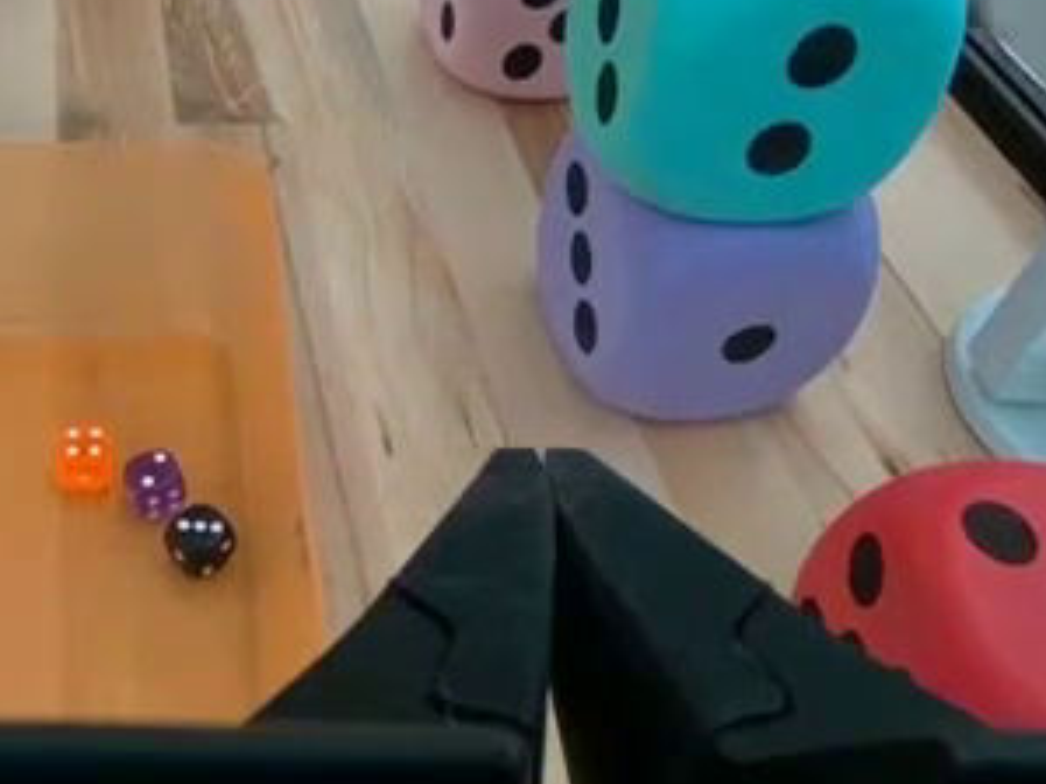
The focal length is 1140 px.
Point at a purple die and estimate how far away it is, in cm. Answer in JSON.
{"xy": [701, 302], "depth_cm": 32.4}
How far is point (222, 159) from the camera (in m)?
0.325
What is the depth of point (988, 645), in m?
0.231
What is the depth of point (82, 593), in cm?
29.3
